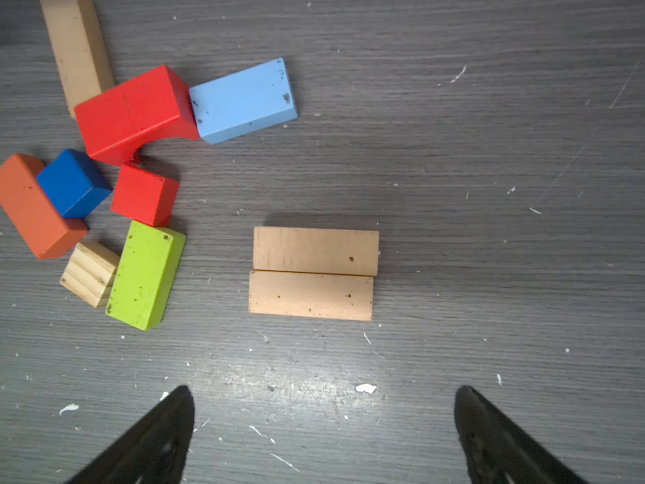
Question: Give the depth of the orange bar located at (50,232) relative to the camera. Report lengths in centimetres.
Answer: 18.2cm

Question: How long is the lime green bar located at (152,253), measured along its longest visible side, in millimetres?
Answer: 63mm

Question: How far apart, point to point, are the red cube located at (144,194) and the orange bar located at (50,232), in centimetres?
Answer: 7.5cm

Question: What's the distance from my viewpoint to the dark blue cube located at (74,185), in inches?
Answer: 7.0in

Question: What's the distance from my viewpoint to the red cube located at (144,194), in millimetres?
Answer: 172mm

